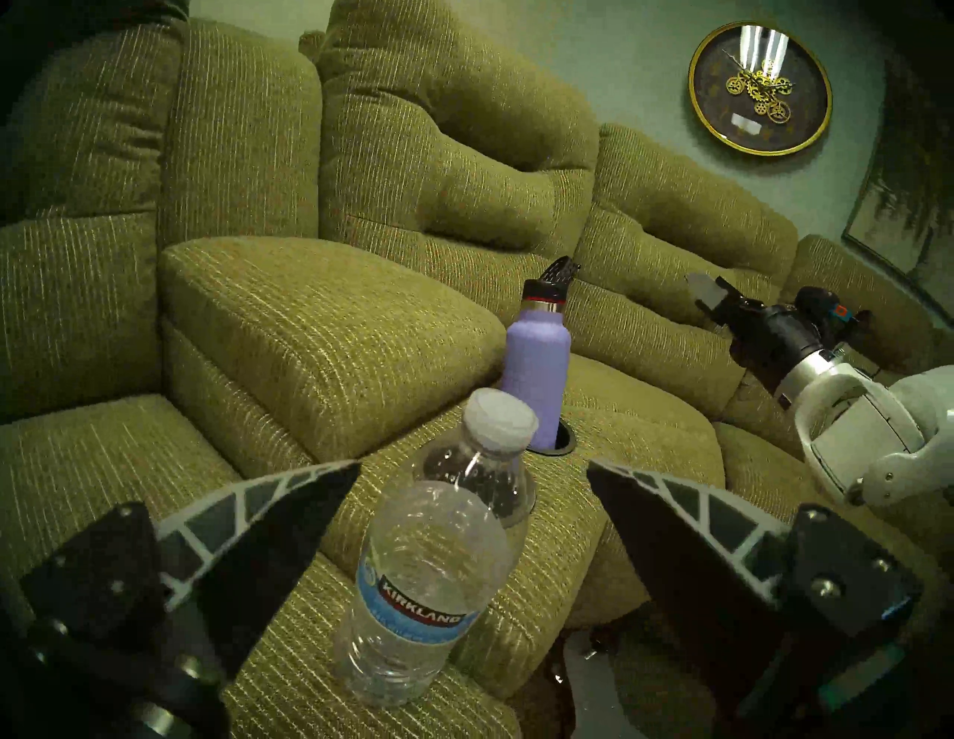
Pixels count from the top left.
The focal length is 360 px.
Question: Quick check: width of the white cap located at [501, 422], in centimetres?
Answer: Around 2.6 centimetres across.

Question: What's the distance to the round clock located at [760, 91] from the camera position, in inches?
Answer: 43.1 inches or so.

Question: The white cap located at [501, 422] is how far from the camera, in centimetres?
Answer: Depth: 12.6 centimetres.

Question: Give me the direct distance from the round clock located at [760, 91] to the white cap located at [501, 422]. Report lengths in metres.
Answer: About 1.833 metres, straight-line.

